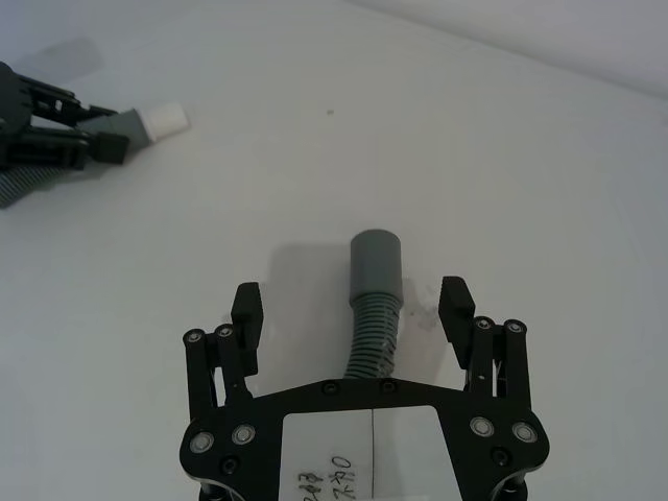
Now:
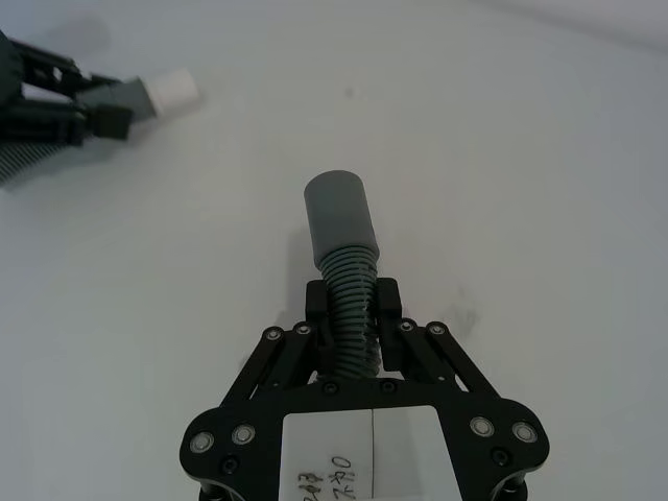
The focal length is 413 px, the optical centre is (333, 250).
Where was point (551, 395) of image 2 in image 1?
hidden
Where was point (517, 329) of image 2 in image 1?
hidden
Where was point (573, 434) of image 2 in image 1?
hidden
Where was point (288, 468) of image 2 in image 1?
on the gripper
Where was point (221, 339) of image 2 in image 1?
hidden
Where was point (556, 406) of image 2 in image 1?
hidden
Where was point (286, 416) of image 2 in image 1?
on the gripper
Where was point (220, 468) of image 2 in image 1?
on the gripper
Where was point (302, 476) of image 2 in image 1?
on the gripper
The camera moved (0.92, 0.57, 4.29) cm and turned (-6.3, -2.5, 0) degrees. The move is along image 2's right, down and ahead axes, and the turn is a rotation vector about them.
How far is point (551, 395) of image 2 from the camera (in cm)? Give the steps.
In image 1: hidden, so can't triangulate
Depth ≈ 18.0 cm
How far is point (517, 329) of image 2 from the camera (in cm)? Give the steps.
In image 1: hidden, so can't triangulate
Depth ≈ 19.5 cm
